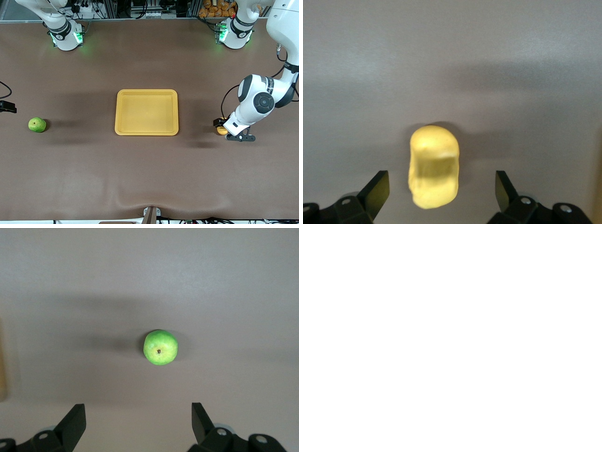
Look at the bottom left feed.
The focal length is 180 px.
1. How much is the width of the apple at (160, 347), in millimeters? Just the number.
75
